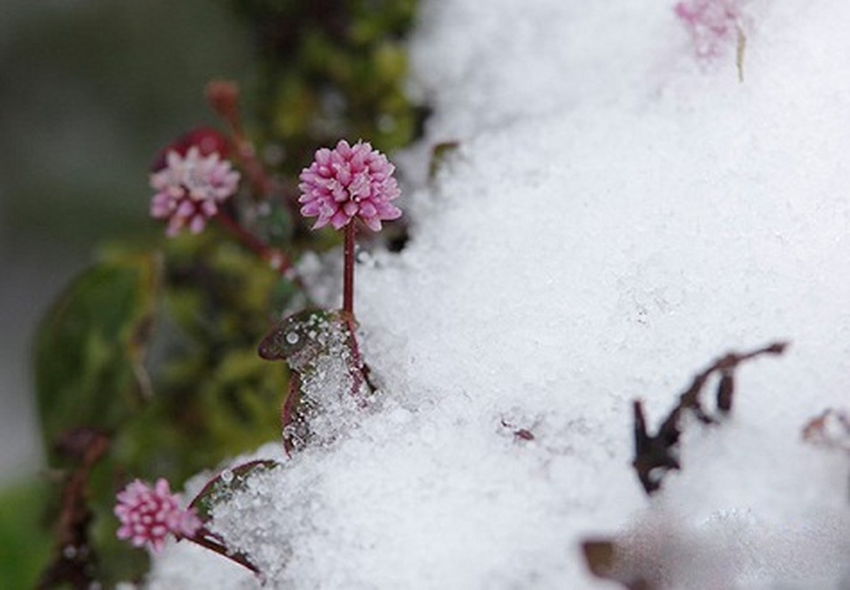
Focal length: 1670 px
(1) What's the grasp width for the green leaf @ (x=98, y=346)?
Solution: 11 millimetres
